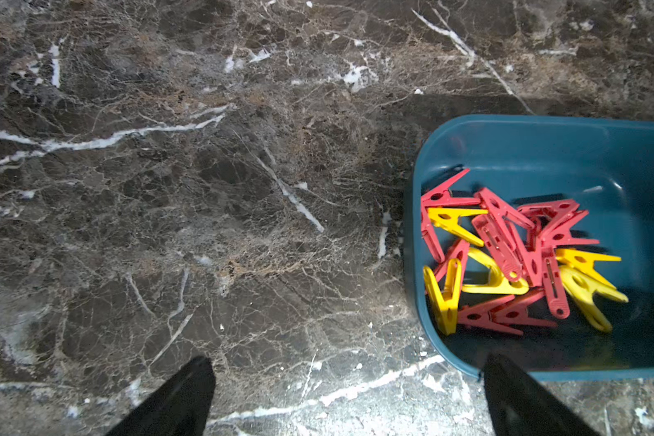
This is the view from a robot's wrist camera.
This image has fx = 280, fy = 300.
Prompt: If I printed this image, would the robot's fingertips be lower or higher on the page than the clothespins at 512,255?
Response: lower

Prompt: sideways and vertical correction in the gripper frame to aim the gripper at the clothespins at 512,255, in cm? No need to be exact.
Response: right by 14 centimetres, down by 5 centimetres

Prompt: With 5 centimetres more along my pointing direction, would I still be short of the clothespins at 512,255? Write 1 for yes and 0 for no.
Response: 1

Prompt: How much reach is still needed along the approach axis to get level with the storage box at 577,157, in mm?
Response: roughly 185 millimetres

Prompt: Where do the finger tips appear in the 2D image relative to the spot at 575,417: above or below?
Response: above

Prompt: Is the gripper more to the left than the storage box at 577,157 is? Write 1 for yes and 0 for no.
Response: 1

